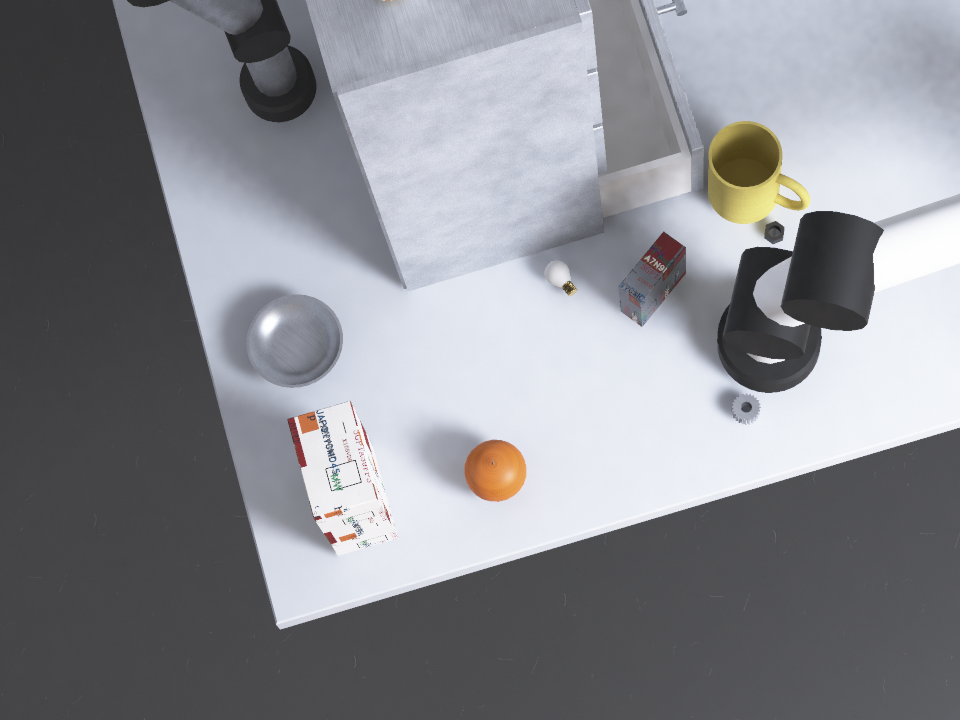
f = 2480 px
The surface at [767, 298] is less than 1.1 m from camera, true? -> No
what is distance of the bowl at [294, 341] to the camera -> That's 2.53 m.
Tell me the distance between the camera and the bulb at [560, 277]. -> Estimated at 2.50 m.
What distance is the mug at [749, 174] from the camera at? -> The camera is 2.54 m from the mug at [749, 174].
